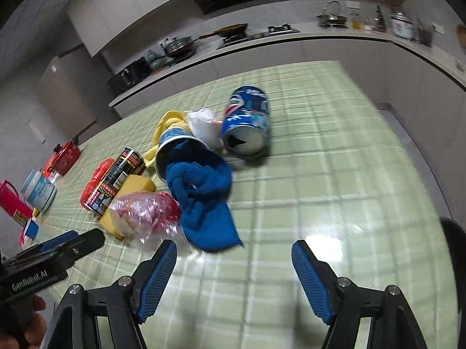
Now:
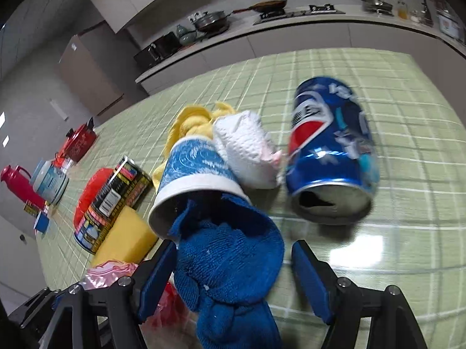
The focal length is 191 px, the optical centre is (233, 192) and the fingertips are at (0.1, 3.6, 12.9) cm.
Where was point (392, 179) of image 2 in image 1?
[290, 135]
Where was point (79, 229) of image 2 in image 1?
[93, 201]
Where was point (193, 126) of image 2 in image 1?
[173, 123]
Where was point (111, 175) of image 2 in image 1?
[118, 159]
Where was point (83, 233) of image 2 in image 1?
[98, 203]
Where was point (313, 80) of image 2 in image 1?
[240, 88]
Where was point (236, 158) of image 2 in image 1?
[200, 124]
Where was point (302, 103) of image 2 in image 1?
[231, 101]
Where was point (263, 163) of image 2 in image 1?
[213, 123]
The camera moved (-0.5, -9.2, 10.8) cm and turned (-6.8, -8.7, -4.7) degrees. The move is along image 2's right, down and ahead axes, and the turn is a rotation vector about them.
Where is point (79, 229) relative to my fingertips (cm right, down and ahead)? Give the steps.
In image 1: (93, 201)
Lens distortion: too large to triangulate
Depth: about 17.9 cm
Right of the camera: about -19.3 cm
Down from the camera: about 4.6 cm
Offset = (right, down, depth) - fingertips = (-19.3, 4.6, 17.9) - (0.1, 3.6, 12.9) = (-19.4, 1.0, 5.0) cm
If I closed now, would that point be between the fingertips? no
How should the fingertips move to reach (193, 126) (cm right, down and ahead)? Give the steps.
In image 1: (173, 123)
Lens distortion: too large to triangulate
Depth: about 17.9 cm
Right of the camera: about -3.9 cm
Down from the camera: about -6.6 cm
Offset = (right, down, depth) - fingertips = (-3.9, -6.6, 17.9) - (0.1, 3.6, 12.9) = (-4.0, -10.2, 5.0) cm
If I closed now, would that point be between the fingertips? no
